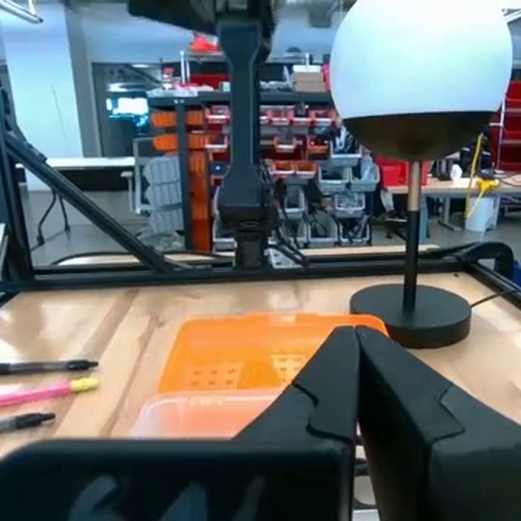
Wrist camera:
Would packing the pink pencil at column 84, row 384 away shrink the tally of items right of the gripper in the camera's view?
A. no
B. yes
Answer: A. no
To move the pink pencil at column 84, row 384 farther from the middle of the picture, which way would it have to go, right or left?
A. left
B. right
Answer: A. left
